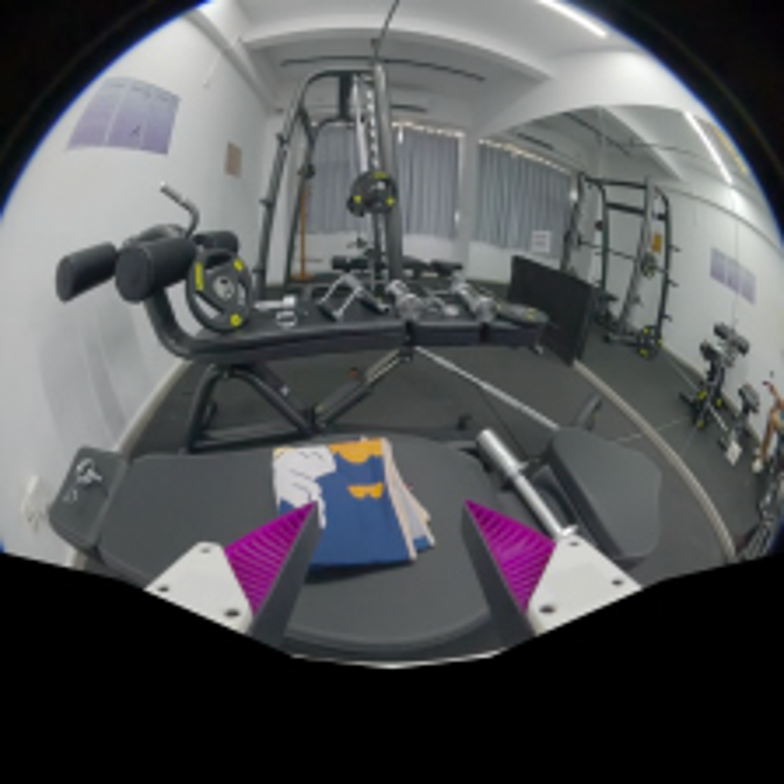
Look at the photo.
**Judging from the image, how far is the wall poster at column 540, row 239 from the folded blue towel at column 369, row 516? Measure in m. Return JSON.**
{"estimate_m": 3.000}

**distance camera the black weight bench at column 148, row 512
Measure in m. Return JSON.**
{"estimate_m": 0.335}

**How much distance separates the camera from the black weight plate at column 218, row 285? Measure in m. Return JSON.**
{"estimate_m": 0.750}

